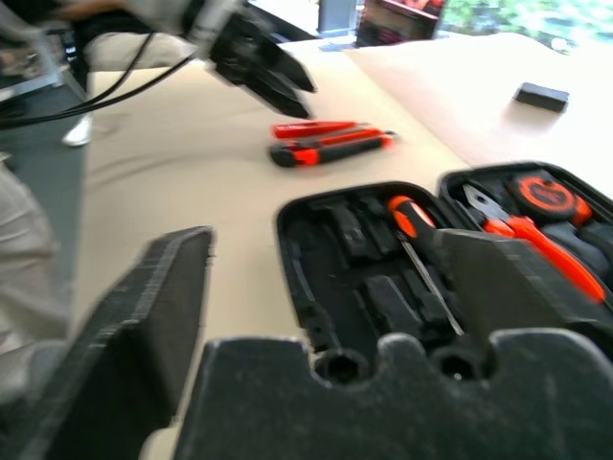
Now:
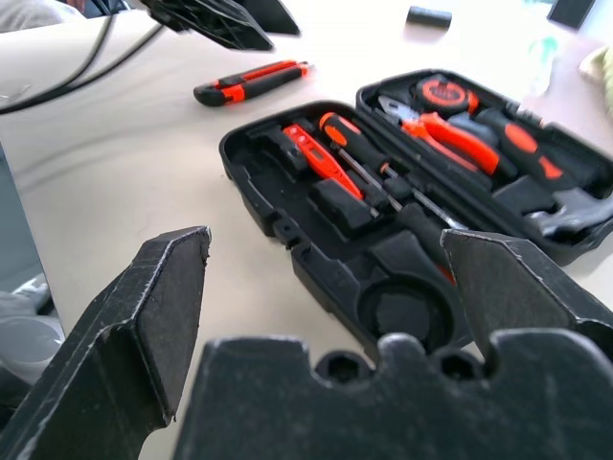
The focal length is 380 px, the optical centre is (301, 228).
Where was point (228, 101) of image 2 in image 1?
[300, 164]
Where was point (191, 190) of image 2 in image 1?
[236, 255]
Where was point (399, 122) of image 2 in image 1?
[482, 221]
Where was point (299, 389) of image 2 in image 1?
on the gripper
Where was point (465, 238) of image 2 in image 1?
on the gripper
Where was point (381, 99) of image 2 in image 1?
[467, 189]
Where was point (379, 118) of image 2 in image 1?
[460, 212]
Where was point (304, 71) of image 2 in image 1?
[387, 142]
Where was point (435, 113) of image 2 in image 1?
[527, 219]
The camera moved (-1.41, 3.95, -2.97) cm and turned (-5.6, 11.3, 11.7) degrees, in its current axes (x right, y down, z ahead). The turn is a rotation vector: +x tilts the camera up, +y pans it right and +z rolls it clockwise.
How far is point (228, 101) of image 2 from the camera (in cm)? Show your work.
Same point in image 1: (300, 164)
Lens distortion: small
With the camera's turn undone = (300, 164) rotated by (5.6, -11.3, -11.7) degrees = (206, 133)
Parallax in y = 133 - 101 = 32 px
Pixels from centre = 133 - 228 = -95 px
Depth = (focal length × move down - pixels from centre × move ahead) / parallax = (380 × 3.95 - (-95) × (-2.97)) / 32 = (1501 - 282.15) / 32 = 1218.85 / 32 = 38.1 cm
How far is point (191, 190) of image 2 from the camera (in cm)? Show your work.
Same point in image 1: (236, 255)
Lens distortion: small
With the camera's turn undone = (236, 255) rotated by (5.6, -11.3, -11.7) degrees = (159, 240)
Parallax in y = 240 - 190 = 50 px
Pixels from centre = 240 - 228 = 12 px
Depth = (focal length × move down - pixels from centre × move ahead) / parallax = (380 × 3.95 - 12 × (-2.97)) / 50 = (1501 - (-35.64)) / 50 = 1536.64 / 50 = 30.7 cm
